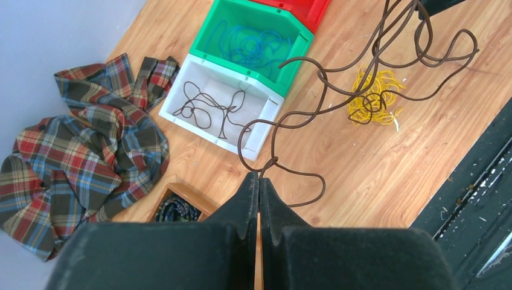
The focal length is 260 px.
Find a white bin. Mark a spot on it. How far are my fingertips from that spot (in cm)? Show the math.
Where the fingertips would meet: at (259, 180), depth: about 14.9 cm
White bin: at (232, 80), depth: about 45.3 cm
Forward = object depth - fingertip depth = 45.3 - 14.9 = 30.4 cm
Right of the fingertips: about -4.9 cm
Down from the fingertips: about -13.6 cm
Straight-line distance = sqrt(forward^2 + right^2 + down^2) = sqrt(30.4^2 + (-4.9)^2 + (-13.6)^2) = 33.7 cm
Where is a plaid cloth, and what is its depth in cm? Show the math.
Pixel: (86, 163)
Edge pixels: (32, 251), (148, 58)
Span in the image = sqrt((148 - 32)^2 + (251 - 58)^2) = 225 px
Physical span: about 45.0 cm
Distance from the camera = focal length * physical span / span in the image = 260 * 45.0 / 225 = 52.0 cm
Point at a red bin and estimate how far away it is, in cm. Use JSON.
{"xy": [311, 17], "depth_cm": 43.9}
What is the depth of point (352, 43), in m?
0.46
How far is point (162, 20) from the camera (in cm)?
58.0
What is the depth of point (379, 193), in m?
0.41
